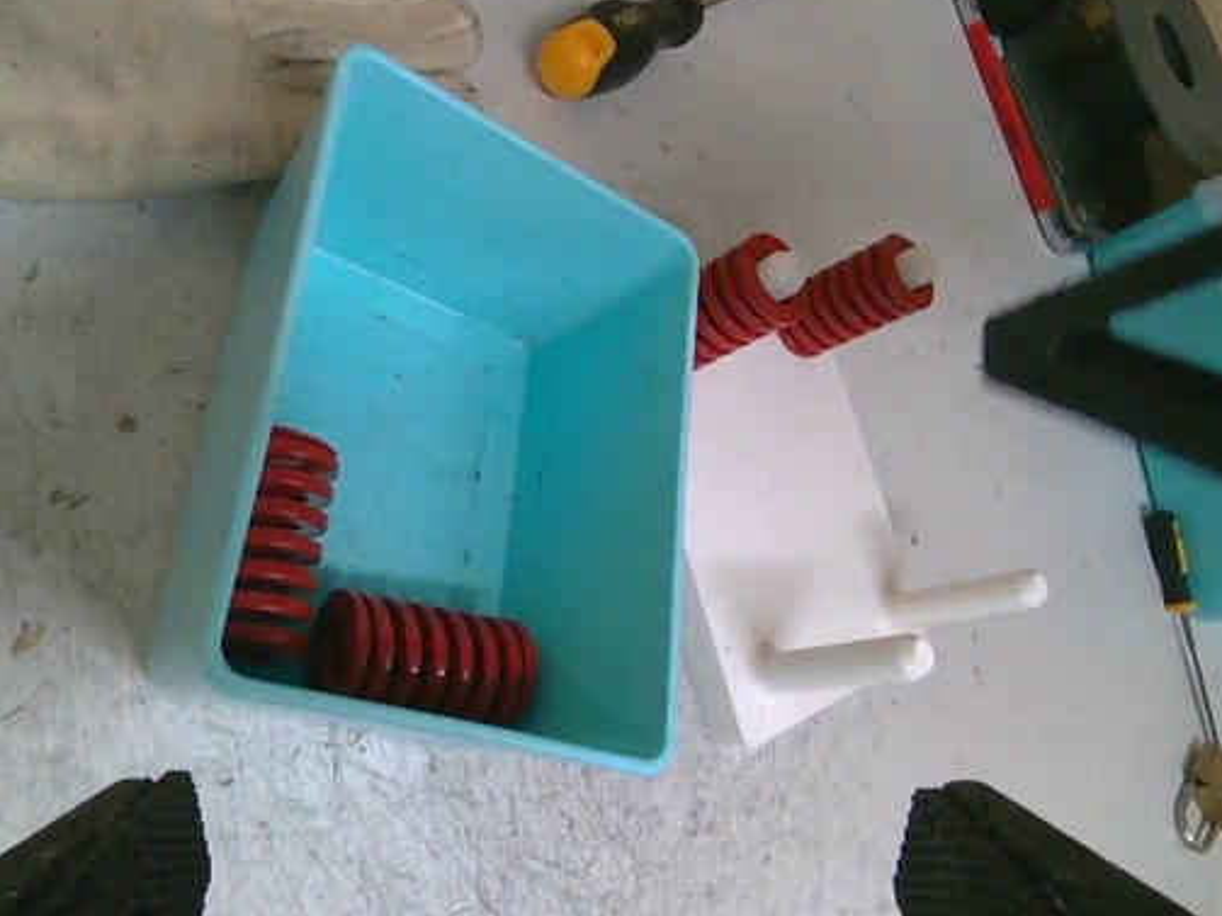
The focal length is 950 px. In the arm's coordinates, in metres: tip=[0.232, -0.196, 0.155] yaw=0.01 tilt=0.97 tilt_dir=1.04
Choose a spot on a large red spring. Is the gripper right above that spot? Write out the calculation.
Large red spring: at (268, 611)
Going straight down, the gripper lands at: (158, 837)
Error right in the image ≈ 0.008 m
Error up in the image ≈ 0.047 m
Image right, in the arm's axes = (cos(yaw), sin(yaw)) = (cos(0.01), sin(0.01)) = (1.000, 0.010)
Image up, in the arm's axes = (-sin(yaw), cos(yaw)) = (-0.010, 1.000)
Move = error right · image right + error up · image up = 0.008 · (1.000, 0.010) + 0.047 · (-0.010, 1.000) = (0.008, 0.047) m
Target = tip + move = (0.232, -0.196) + (0.008, 0.047) = (0.240, -0.149) m
Length of the move = √(0.008² + 0.047²) = 0.048 m
Lined up (within 0.02 m)? 0.048 ≥ 0.02, so no
